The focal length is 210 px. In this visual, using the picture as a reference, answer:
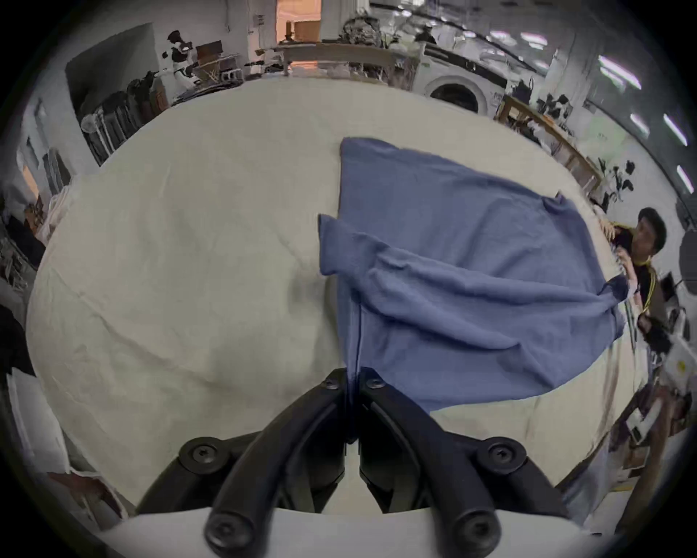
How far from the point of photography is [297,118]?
0.29 metres

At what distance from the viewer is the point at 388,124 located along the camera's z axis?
0.32 meters

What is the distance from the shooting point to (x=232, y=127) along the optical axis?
26.4 centimetres

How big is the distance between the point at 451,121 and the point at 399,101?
0.517 feet

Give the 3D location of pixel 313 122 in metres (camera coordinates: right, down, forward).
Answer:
(-0.060, -0.268, 0.283)

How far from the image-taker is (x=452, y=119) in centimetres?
42.5

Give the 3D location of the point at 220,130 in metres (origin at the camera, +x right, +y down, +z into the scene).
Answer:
(-0.228, -0.267, 0.258)

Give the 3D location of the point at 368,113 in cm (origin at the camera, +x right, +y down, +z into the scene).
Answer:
(4.1, -34.3, 33.5)

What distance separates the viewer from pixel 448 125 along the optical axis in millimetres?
383

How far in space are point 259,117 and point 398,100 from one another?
0.41 m

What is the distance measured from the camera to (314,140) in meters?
0.26

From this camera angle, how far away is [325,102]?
13.70 inches

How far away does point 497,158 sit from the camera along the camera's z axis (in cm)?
34.0

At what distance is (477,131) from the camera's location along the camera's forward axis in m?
0.42
